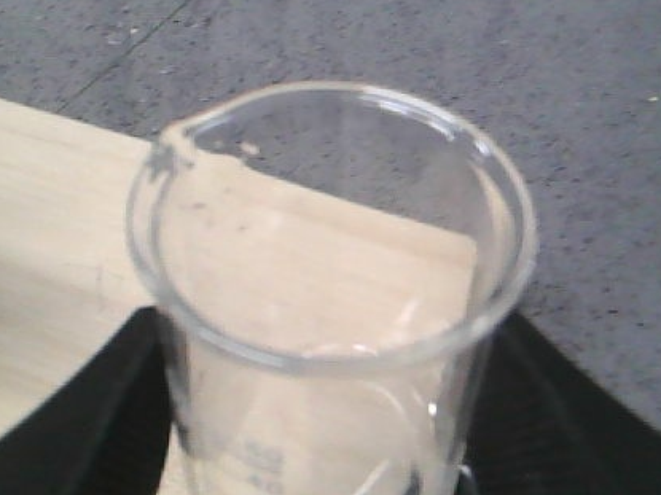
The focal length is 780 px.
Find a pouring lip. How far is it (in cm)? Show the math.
Location: (475, 325)
Edge pixels: (332, 81), (332, 376)
Apparent span = 376 − 81 = 295 px
Real span ≈ 4.0 cm
Depth = focal length × real span ÷ apparent span = 780 × 4.0 ÷ 295 = 10.6 cm
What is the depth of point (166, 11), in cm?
44.0
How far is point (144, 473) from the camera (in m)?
0.097
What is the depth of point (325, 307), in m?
0.145
